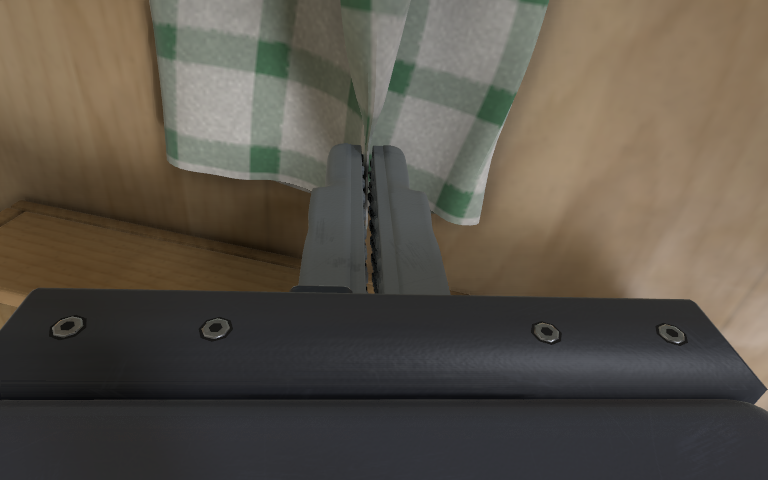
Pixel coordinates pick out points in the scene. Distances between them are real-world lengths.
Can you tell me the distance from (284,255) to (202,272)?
0.039m

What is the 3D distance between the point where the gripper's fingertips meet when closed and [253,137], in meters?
0.056

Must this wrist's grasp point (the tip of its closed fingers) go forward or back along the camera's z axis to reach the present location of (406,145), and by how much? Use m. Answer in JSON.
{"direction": "forward", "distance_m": 0.026}

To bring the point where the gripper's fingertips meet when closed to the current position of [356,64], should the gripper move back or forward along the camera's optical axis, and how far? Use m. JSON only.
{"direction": "back", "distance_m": 0.026}

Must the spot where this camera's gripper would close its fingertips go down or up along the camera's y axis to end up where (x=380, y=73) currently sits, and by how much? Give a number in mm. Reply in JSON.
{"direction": "up", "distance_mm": 24}

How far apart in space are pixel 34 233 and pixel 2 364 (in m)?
0.201

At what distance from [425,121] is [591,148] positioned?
0.206 ft

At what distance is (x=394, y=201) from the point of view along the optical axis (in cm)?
12.6

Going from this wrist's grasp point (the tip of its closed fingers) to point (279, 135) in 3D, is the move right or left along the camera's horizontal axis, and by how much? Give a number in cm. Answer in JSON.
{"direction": "left", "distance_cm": 3.6}

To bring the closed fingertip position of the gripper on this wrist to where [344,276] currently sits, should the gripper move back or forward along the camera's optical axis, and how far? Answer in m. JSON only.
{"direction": "back", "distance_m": 0.061}

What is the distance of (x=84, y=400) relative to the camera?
0.061 meters

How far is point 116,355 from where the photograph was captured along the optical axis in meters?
0.065

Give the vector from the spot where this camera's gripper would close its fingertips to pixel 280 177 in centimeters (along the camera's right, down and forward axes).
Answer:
(-3.8, -0.3, 4.1)

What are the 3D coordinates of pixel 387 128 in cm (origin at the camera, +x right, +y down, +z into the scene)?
(0.1, -4.4, 18.6)

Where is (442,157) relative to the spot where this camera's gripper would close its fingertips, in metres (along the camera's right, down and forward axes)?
(0.029, -0.008, 0.021)

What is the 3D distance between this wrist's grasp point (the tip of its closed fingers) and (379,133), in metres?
0.032

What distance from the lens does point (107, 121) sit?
21.1 cm

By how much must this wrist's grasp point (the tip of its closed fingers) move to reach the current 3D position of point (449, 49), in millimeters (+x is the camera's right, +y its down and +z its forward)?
(29, -42, 2)

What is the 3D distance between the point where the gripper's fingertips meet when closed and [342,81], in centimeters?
3.6

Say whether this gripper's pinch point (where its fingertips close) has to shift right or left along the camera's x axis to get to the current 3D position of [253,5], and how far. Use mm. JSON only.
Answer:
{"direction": "left", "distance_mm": 39}
